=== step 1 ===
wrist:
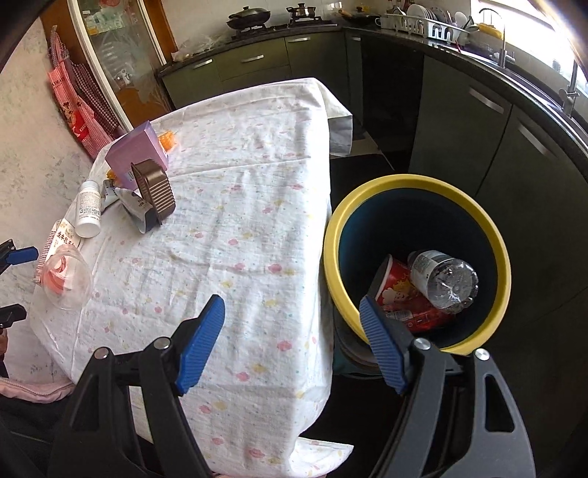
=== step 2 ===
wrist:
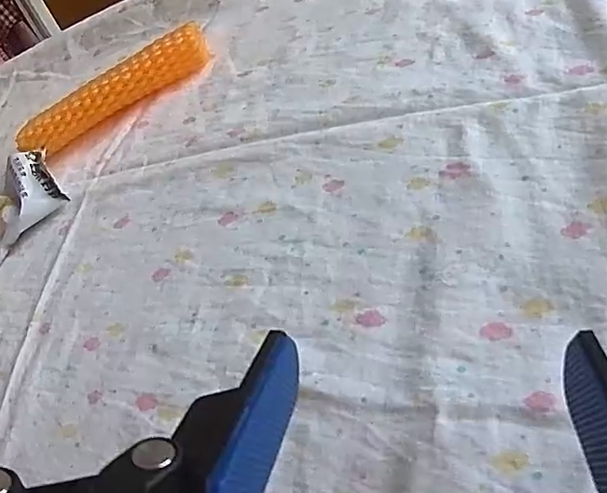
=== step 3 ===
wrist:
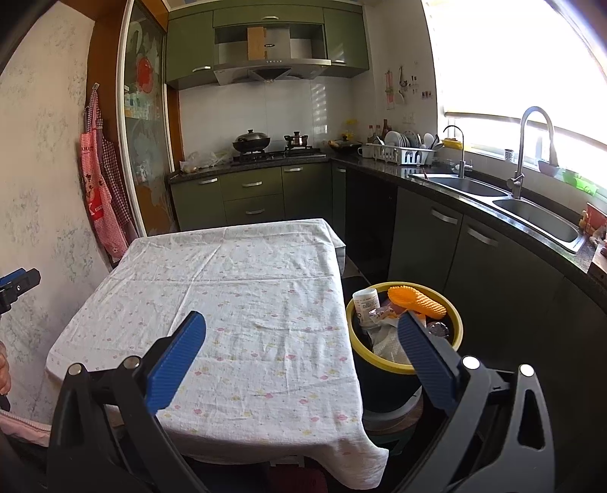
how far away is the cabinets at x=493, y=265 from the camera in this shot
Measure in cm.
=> 51.0 cm.
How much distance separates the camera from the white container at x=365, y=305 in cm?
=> 40.2 cm.
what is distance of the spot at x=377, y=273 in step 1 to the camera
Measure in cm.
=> 34.0 cm.
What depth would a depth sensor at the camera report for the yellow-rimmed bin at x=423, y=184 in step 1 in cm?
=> 25.8 cm.
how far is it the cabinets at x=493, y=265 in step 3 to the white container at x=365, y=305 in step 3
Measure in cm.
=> 46.1 cm.
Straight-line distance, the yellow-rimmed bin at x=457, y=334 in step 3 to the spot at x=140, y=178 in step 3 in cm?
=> 156.2 cm.
